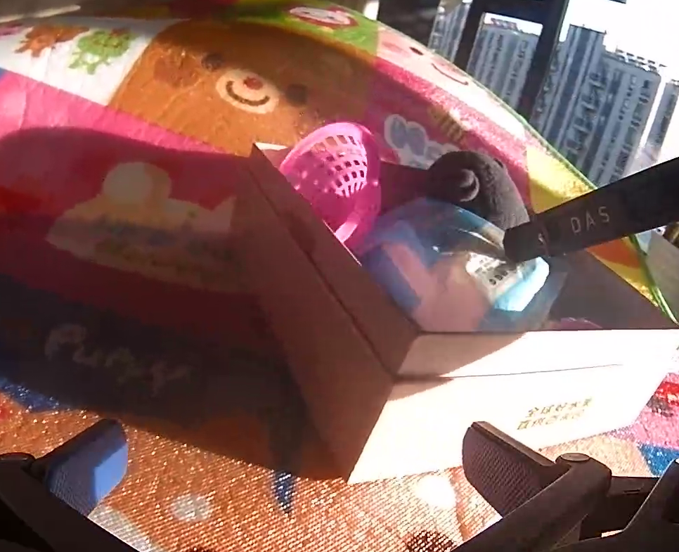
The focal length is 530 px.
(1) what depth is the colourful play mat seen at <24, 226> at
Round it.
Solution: The depth is 28 cm.
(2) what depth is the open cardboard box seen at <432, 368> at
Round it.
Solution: The depth is 16 cm.
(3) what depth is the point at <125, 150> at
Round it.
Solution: The depth is 35 cm.
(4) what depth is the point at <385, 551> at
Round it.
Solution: The depth is 16 cm.
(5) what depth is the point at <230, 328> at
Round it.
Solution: The depth is 25 cm.
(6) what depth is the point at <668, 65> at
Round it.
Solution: The depth is 189 cm.
